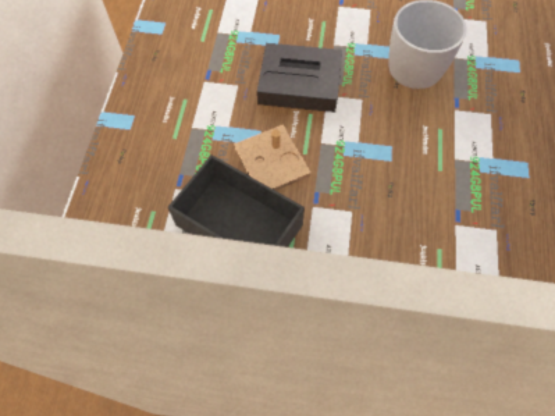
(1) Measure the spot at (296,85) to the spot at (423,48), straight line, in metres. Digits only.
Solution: 0.258
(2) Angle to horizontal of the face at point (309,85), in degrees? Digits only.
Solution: 6
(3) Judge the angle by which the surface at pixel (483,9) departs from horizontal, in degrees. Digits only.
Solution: 0
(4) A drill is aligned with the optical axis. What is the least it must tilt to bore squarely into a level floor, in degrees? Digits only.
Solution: 27
